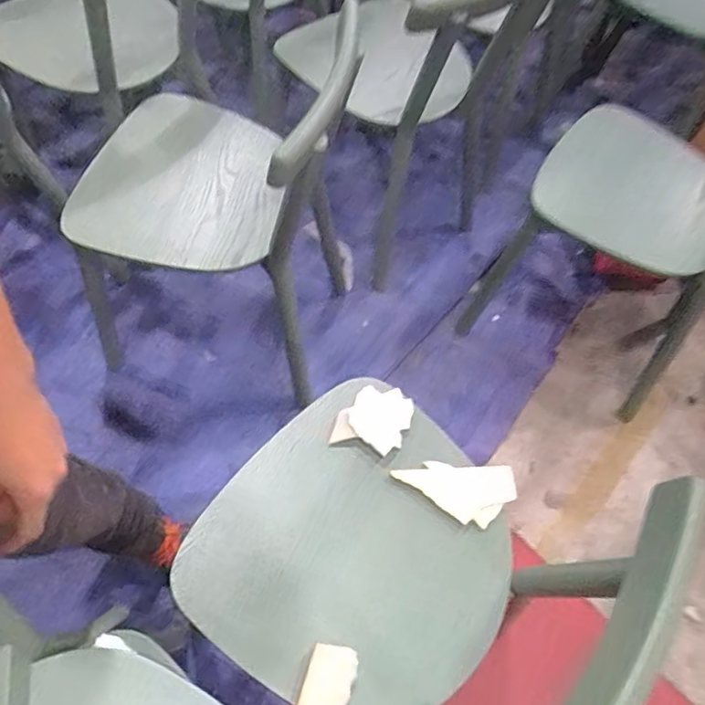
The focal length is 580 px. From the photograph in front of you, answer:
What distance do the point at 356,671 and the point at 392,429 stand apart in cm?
32.8

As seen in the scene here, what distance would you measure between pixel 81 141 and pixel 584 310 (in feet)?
5.366

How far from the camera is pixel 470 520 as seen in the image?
840 mm

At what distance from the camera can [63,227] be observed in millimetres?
1039

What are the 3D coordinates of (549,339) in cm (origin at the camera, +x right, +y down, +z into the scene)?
(52.8, -3.6, 154.9)

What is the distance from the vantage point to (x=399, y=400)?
2.933ft

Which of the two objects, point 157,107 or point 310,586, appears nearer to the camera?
point 310,586

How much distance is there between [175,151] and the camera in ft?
4.116

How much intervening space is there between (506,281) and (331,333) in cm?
52.1

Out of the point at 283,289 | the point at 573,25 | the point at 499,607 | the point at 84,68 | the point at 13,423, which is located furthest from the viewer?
the point at 573,25

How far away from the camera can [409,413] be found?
0.890m

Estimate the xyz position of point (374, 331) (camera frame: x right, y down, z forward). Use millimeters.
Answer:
(61, -59, 1581)

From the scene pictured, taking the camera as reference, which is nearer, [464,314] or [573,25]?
[464,314]

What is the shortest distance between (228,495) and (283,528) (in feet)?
0.301

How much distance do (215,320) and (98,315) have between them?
11.46 inches

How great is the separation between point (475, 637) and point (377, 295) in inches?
39.86

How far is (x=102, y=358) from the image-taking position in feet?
4.736

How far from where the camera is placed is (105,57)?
122.9 cm

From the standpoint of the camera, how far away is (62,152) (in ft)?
6.196

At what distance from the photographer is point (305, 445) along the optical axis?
34.53 inches

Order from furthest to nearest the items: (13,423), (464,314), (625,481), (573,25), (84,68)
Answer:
(573,25)
(464,314)
(625,481)
(84,68)
(13,423)

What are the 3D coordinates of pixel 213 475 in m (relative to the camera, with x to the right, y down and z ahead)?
(-0.323, 0.285, 1.340)

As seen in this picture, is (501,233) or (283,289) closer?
(283,289)
